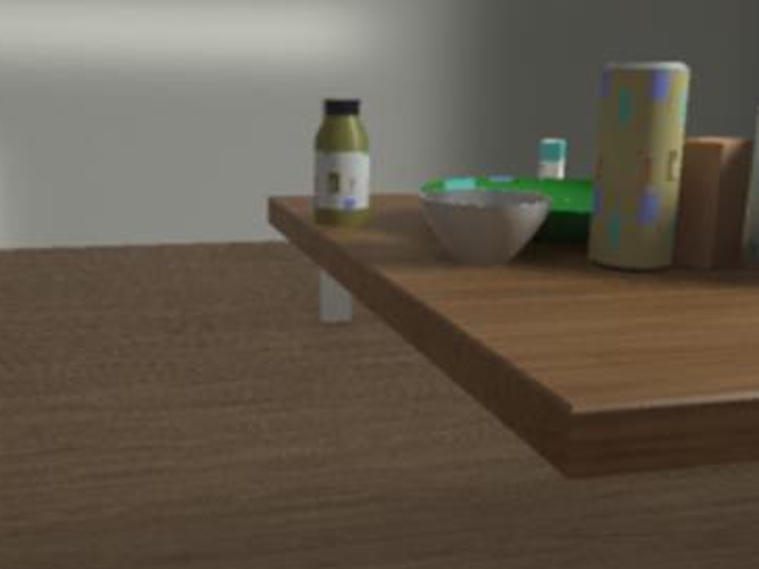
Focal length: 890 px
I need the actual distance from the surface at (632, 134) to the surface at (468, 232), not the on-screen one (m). 0.119
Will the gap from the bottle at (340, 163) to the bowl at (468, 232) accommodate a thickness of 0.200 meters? no
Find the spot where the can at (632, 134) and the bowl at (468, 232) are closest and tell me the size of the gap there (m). 0.027
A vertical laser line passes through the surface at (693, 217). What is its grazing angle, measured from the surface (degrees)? 0
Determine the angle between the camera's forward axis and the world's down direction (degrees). 77
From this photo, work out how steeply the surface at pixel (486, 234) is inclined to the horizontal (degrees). 58
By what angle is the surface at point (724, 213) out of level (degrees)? 89
